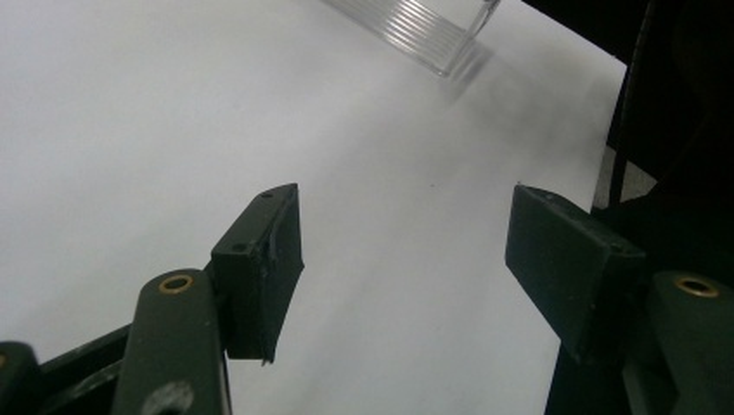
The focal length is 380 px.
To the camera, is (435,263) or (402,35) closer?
(435,263)

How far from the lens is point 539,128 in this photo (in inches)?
13.19

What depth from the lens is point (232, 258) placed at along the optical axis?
0.07m

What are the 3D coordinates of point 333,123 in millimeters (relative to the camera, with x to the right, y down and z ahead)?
(-24, -59, 262)

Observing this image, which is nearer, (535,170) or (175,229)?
(175,229)

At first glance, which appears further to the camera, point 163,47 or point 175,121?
point 163,47

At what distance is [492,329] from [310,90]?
20.0 centimetres

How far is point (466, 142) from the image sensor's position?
0.29 metres

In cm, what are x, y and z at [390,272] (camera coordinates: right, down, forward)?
(1.3, 3.7, 21.3)

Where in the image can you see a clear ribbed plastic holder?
[424,30]

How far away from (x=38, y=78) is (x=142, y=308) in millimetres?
227

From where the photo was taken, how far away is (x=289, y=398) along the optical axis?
6.48 inches

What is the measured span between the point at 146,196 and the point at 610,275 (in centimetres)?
20.3

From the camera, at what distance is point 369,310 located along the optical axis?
19.7cm

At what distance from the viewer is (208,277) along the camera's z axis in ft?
0.24

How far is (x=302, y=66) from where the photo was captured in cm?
28.4

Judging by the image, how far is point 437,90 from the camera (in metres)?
0.32

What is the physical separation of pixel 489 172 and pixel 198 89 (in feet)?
0.69
